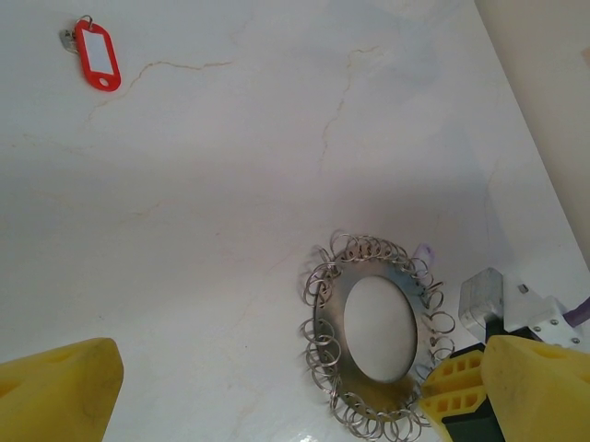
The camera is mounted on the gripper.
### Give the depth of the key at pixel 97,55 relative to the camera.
~9.0 in.

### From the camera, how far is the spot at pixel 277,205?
~10.9 in.

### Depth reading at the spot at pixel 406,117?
~17.1 in.

